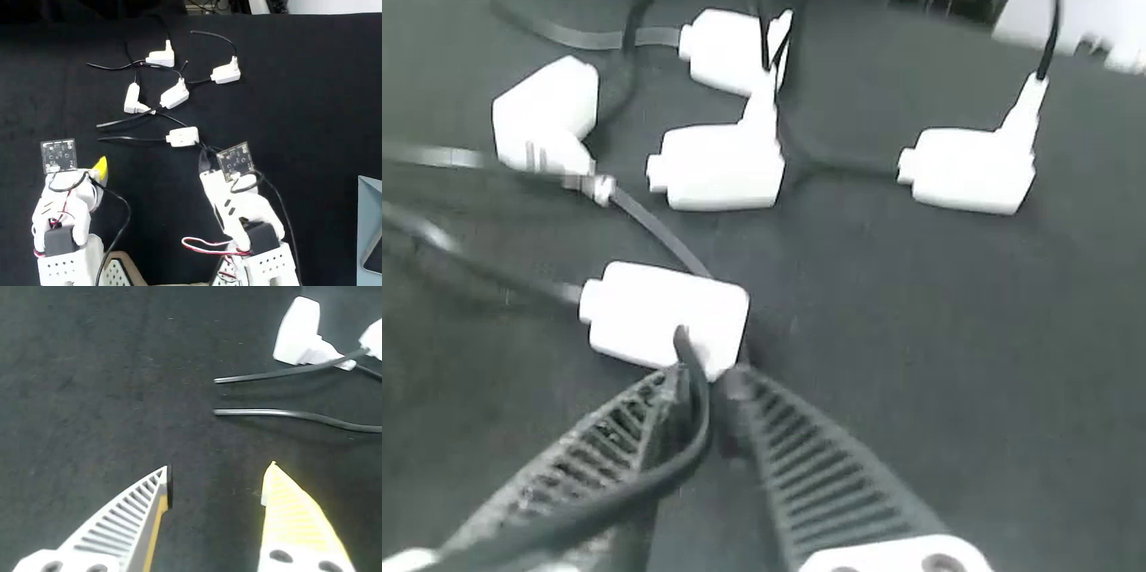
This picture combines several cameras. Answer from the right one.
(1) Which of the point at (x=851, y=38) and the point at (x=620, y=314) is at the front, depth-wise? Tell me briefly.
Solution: Closer: the point at (x=620, y=314)
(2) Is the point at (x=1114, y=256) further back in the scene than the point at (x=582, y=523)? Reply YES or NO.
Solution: YES
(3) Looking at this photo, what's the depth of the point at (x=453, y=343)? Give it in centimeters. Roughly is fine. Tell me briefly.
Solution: Looks like 21 cm.
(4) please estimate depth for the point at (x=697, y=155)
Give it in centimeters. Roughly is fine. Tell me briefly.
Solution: Depth: 25 cm.
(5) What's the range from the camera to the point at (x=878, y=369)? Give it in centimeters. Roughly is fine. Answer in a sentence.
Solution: It's about 22 cm away.
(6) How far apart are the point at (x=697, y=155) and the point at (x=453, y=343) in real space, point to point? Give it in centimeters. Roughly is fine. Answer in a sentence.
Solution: That's roughly 12 cm.
